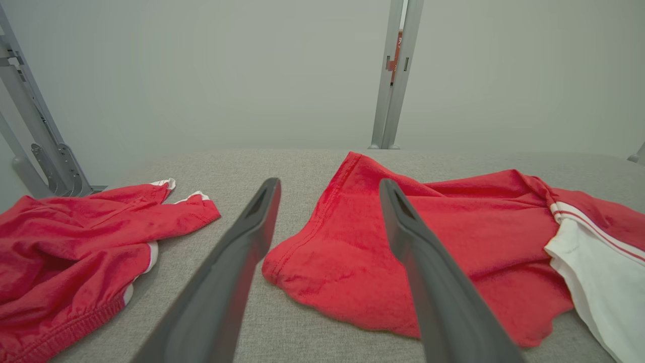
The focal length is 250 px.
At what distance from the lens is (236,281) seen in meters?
0.066

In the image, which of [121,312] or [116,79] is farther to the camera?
[116,79]

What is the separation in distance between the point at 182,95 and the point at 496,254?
77.8cm

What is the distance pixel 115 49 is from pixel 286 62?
0.444 m

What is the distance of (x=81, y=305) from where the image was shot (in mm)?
171

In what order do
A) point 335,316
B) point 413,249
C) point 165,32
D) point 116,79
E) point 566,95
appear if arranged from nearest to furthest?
point 413,249 → point 335,316 → point 165,32 → point 116,79 → point 566,95

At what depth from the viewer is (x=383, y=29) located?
619mm

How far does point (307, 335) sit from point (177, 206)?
0.688 feet

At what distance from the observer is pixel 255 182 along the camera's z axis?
35.4 cm

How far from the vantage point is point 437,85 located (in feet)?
2.288

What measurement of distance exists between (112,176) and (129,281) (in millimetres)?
828

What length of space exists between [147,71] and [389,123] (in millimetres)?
694

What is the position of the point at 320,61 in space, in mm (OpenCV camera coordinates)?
(-4, -297, 653)

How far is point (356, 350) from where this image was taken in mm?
180

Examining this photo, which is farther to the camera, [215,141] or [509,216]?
[215,141]

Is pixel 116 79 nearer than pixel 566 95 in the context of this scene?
Yes

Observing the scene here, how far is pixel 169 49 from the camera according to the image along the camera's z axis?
620mm

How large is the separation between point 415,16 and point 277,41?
1.160 feet

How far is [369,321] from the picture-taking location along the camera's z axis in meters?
0.188

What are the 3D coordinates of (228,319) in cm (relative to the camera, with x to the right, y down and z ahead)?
(-2.3, 3.7, 6.0)

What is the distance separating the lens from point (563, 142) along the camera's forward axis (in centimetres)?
80.2

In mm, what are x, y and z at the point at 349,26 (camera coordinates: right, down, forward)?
(71, -368, 612)

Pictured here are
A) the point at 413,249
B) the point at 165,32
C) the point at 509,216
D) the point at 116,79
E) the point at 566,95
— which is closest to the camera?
the point at 413,249
